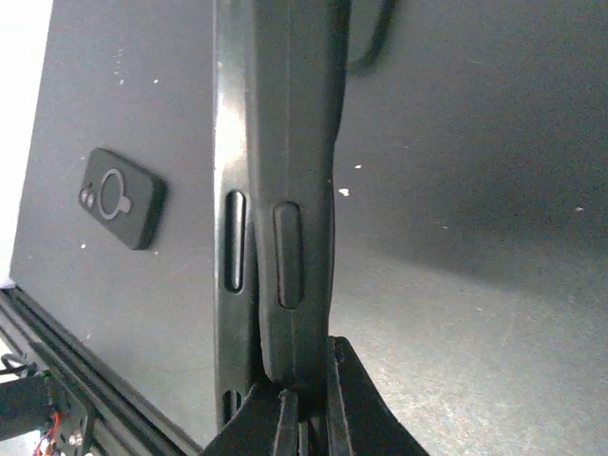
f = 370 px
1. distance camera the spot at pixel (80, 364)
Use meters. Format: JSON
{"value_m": 0.436}
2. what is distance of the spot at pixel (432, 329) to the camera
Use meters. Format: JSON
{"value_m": 0.199}
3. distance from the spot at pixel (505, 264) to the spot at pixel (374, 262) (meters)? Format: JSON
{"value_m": 0.070}
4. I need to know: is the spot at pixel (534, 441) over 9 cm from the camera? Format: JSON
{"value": true}
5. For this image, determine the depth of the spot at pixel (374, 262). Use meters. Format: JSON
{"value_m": 0.221}
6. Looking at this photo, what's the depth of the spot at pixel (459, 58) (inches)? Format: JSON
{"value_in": 7.9}
